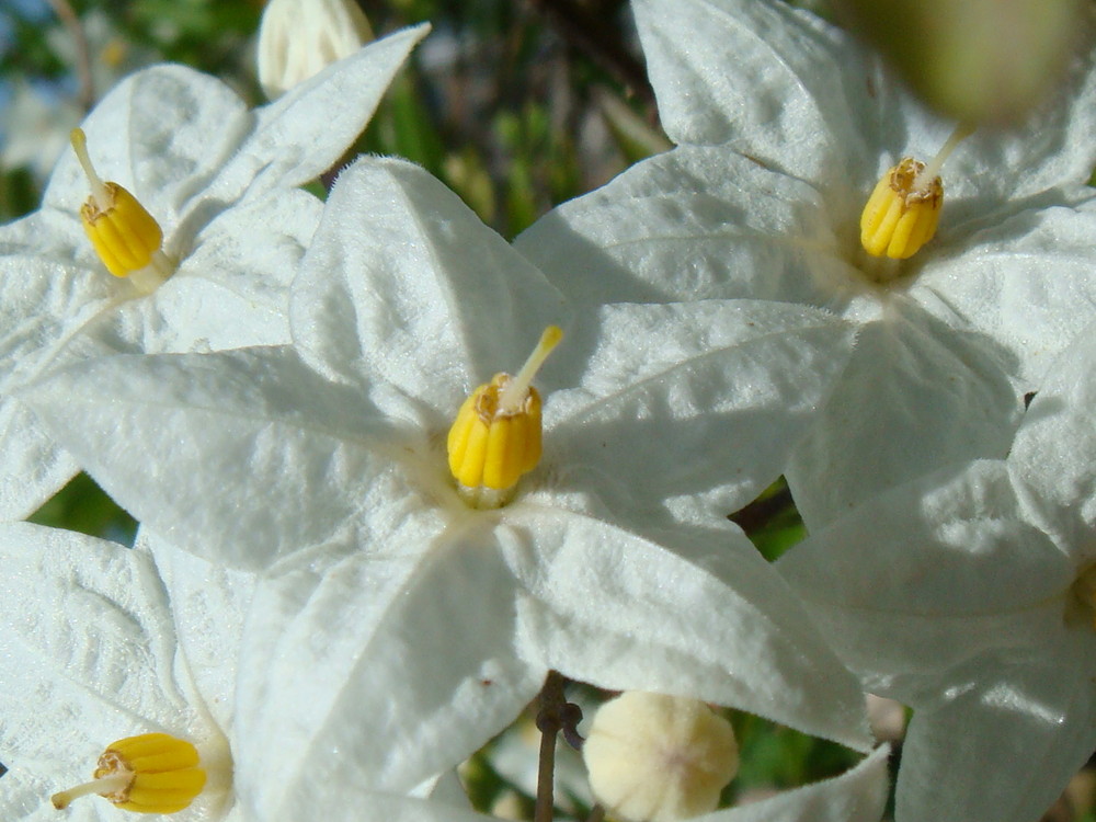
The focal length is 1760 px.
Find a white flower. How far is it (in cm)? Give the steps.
Location: (408, 522)
Edges: (40, 390), (855, 686)
Size in the image = √((855 - 40)² + (686 - 390)²) = 867 px
Real size ≈ 2.6 cm
Distance = focal length · real size / size in the image = 1760 · 2.6 / 867 = 5.3 cm
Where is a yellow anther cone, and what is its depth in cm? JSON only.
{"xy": [500, 433], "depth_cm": 5.1}
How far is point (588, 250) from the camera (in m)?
0.058
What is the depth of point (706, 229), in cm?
6.0
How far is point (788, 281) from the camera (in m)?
0.062
